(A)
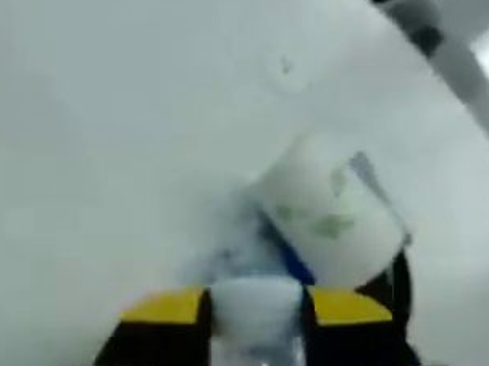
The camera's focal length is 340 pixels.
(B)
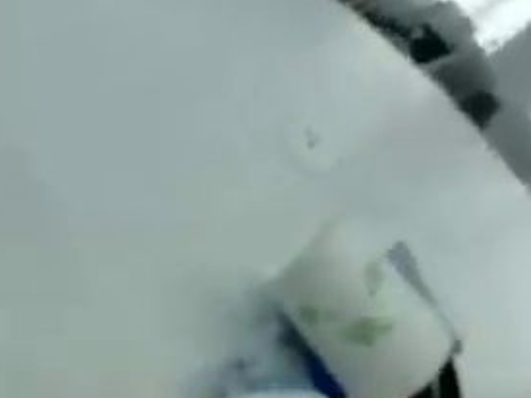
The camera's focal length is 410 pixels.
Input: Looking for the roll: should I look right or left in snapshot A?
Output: Right
